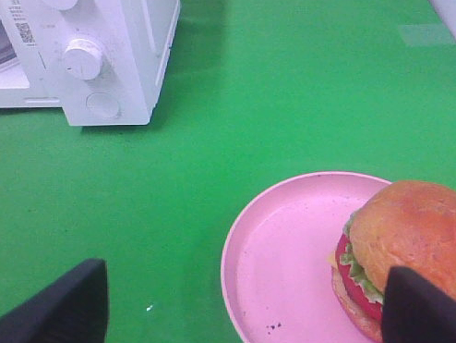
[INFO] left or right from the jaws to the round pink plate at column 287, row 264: right
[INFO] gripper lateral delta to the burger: right by 11.9cm
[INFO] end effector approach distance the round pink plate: 25.0cm
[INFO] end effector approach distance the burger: 17.6cm
